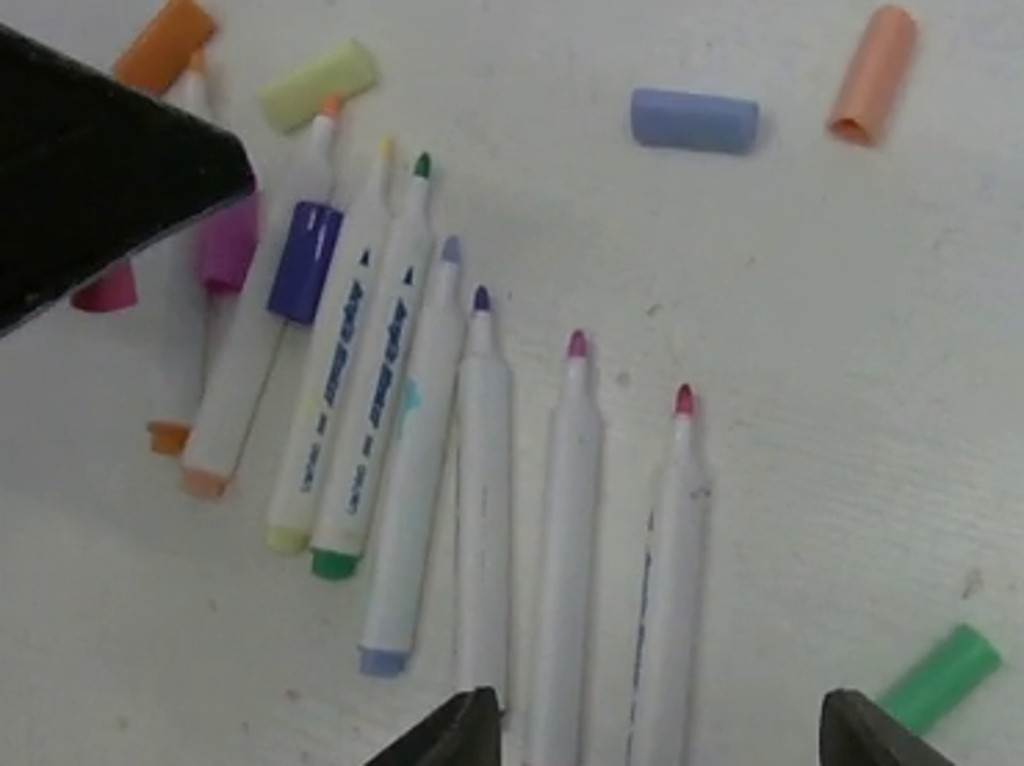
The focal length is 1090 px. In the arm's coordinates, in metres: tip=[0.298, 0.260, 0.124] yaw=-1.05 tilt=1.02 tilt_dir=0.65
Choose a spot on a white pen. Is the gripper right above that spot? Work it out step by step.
White pen: at (574, 446)
Going straight down, the gripper lands at: (756, 680)
Gap right in the picture ≈ -0.044 m
Gap up in the picture ≈ 0.058 m
Picture right, in the arm's axes = (cos(yaw), sin(yaw)) = (cos(-1.05), sin(-1.05)) = (0.498, -0.867)
Picture up, in the arm's axes = (-sin(yaw), cos(yaw)) = (0.867, 0.498)
Move = gap right × picture right + gap up × picture up = -0.044 × (0.498, -0.867) + 0.058 × (0.867, 0.498) = (0.028, 0.067) m
Target = tip + move = (0.298, 0.260) + (0.028, 0.067) = (0.326, 0.327) m
Length of the move = √(0.028² + 0.067²) = 0.073 m
Lined up (within 0.02 m)? 0.073 ≥ 0.02, so no
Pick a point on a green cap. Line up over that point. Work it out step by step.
Green cap: at (961, 659)
Going straight down, the gripper lands at: (756, 680)
Gap right in the picture ≈ 0.047 m
Gap up in the picture ≈ 0.005 m
Picture right, in the arm's axes = (cos(yaw), sin(yaw)) = (cos(-1.05), sin(-1.05)) = (0.498, -0.867)
Picture up, in the arm's axes = (-sin(yaw), cos(yaw)) = (0.867, 0.498)
Move = gap right × picture right + gap up × picture up = 0.047 × (0.498, -0.867) + 0.005 × (0.867, 0.498) = (0.028, -0.038) m
Target = tip + move = (0.298, 0.260) + (0.028, -0.038) = (0.326, 0.222) m
Length of the move = √(0.028² + (-0.038)²) = 0.047 m
Lined up to begin with (within 0.02 m)? 0.047 ≥ 0.02, so no
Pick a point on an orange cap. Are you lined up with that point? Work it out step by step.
Orange cap: at (881, 59)
Going straight down, the gripper lands at: (756, 680)
Gap right in the picture ≈ 0.032 m
Gap up in the picture ≈ 0.146 m
Picture right, in the arm's axes = (cos(yaw), sin(yaw)) = (cos(-1.05), sin(-1.05)) = (0.498, -0.867)
Picture up, in the arm's axes = (-sin(yaw), cos(yaw)) = (0.867, 0.498)
Move = gap right × picture right + gap up × picture up = 0.032 × (0.498, -0.867) + 0.146 × (0.867, 0.498) = (0.143, 0.045) m
Target = tip + move = (0.298, 0.260) + (0.143, 0.045) = (0.441, 0.305) m
Length of the move = √(0.143² + 0.045²) = 0.150 m
Lined up (within 0.02 m)? 0.150 ≥ 0.02, so no
